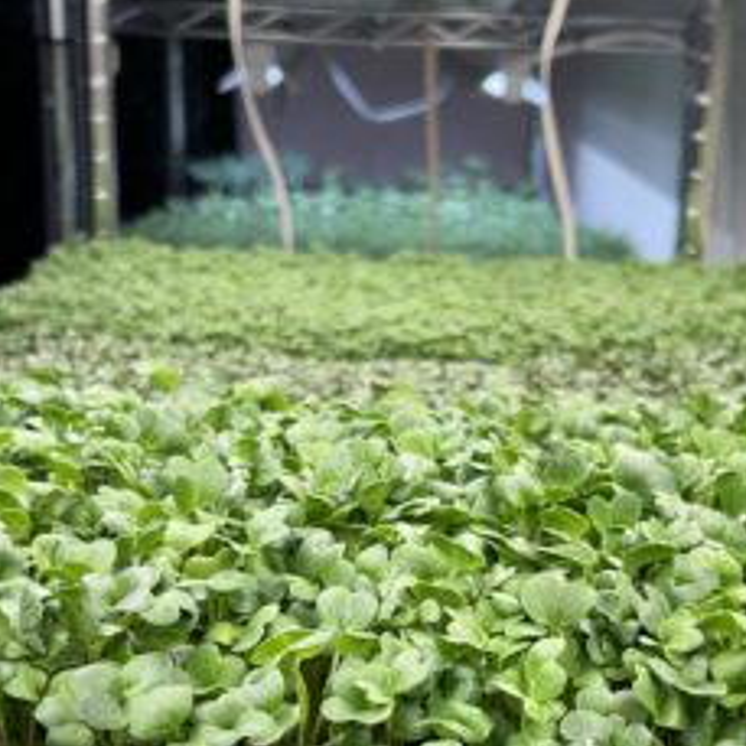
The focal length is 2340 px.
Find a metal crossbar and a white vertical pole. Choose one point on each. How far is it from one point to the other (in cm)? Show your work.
Metal crossbar: pixel (399, 30), depth ≈ 185.2 cm
White vertical pole: pixel (99, 89), depth ≈ 174.7 cm
Gap across the image ≈ 23.5 cm
Depth gap = 185.2 − 174.7 = 10.5 cm
Total distance = √(gap across the image² + depth gap²) = √(23.5² + 10.5²) = 25.7 cm
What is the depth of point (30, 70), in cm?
190.4
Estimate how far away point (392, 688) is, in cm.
93.5
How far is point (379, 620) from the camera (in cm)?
96.7
